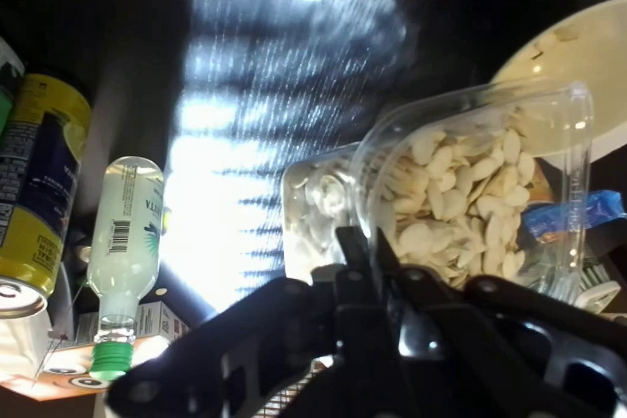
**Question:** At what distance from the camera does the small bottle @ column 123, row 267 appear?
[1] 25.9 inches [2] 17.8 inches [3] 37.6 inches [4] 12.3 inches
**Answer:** [4] 12.3 inches

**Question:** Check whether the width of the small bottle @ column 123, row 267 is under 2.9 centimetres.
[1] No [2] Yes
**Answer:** [1] No

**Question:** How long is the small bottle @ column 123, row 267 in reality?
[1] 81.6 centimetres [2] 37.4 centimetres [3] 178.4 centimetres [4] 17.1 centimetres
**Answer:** [4] 17.1 centimetres

